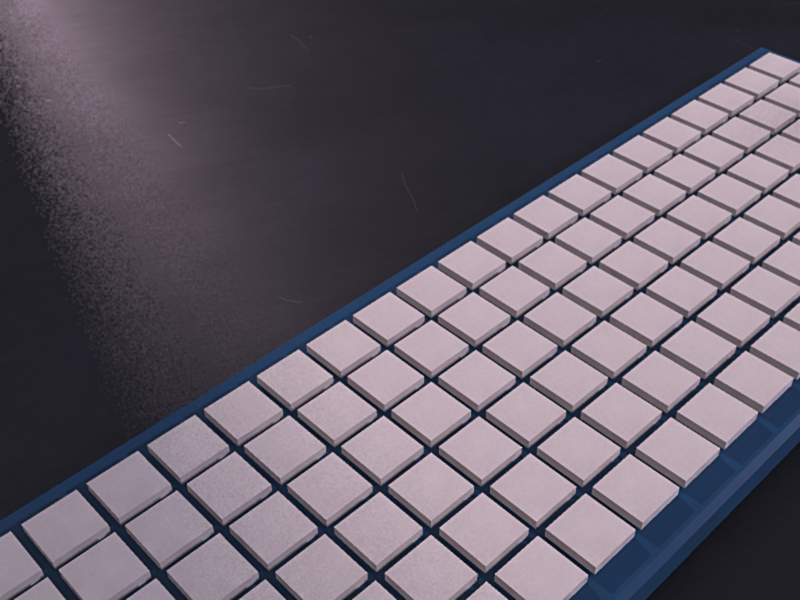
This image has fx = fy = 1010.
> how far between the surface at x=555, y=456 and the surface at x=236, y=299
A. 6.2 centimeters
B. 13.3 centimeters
B.
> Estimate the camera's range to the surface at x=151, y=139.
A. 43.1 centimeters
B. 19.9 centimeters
A.
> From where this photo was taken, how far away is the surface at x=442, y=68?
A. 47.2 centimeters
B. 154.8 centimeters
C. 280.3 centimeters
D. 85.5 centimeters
A.
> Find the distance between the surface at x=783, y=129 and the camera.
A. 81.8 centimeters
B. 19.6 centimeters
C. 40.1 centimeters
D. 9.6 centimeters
C.
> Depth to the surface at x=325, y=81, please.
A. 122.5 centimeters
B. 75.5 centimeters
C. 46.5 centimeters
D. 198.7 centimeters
C.
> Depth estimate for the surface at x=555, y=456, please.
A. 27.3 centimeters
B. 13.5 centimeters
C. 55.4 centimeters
A.
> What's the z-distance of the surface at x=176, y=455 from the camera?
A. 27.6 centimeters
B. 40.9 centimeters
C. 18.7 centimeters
A.
